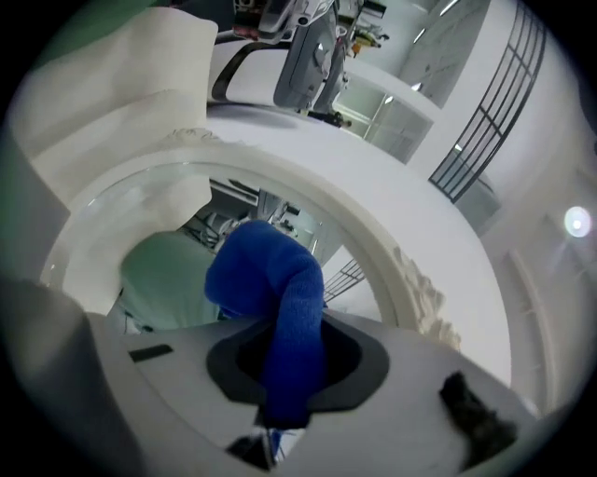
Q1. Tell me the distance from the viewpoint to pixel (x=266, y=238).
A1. 11.3 centimeters

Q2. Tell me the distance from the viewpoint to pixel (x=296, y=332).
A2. 7.3 centimeters

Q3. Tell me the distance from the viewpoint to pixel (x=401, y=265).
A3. 17.6 centimeters

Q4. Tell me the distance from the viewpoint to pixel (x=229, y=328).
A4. 6.9 centimeters

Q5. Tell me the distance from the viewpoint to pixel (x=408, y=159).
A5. 162.2 centimeters

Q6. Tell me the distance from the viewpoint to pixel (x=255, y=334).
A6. 6.8 centimeters

